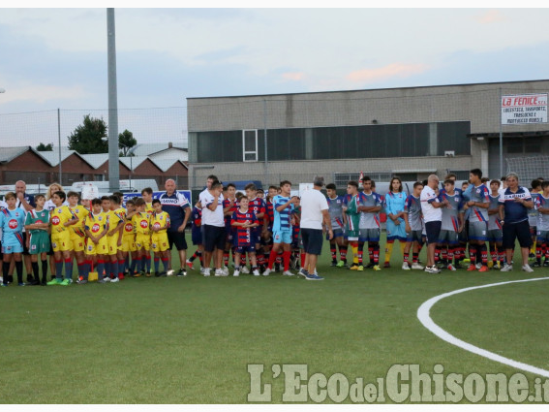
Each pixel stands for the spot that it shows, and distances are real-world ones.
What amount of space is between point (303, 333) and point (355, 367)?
1823mm

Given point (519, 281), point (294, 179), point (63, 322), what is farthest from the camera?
point (294, 179)

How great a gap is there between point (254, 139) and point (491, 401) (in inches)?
1479

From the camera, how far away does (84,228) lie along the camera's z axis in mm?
14484

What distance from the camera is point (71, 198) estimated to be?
14356 mm

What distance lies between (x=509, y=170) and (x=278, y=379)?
32138mm

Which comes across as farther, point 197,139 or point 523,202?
point 197,139

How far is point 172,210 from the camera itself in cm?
1577

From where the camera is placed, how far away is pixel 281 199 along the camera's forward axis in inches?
615

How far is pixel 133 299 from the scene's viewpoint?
38.9ft

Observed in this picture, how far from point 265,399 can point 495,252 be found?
11329 mm

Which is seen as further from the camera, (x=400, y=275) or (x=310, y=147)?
(x=310, y=147)

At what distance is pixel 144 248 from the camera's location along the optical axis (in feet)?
51.3

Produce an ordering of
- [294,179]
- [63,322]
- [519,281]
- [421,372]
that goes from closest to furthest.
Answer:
[421,372] < [63,322] < [519,281] < [294,179]

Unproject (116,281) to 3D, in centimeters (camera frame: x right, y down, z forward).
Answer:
(-296, 141, 1463)

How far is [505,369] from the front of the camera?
658 centimetres

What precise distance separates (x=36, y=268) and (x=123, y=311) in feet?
14.8

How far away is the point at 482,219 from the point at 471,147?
26.3 m

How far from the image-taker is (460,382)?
6.17 m

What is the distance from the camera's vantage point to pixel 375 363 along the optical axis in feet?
22.6

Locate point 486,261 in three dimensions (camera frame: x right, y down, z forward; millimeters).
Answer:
(4459, 1161, 16558)

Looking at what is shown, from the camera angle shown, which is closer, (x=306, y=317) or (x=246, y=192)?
(x=306, y=317)

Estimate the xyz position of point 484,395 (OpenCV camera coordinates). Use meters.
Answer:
(1.55, 1.40, 5.82)
